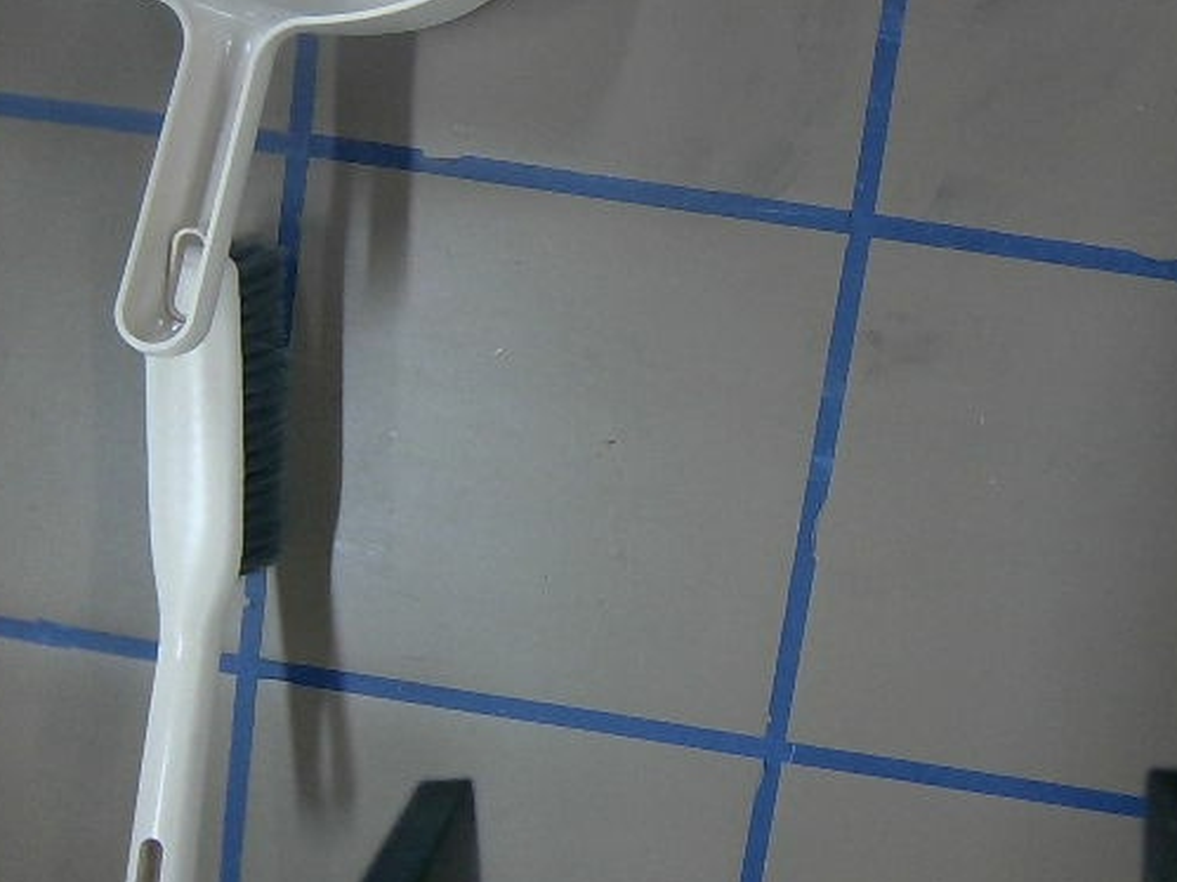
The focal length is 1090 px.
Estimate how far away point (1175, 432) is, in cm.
46.9
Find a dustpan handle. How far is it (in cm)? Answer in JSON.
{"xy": [173, 270], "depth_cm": 39.2}
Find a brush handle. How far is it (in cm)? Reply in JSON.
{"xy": [194, 406], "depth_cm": 43.0}
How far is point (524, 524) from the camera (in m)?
0.488
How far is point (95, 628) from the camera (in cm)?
50.4
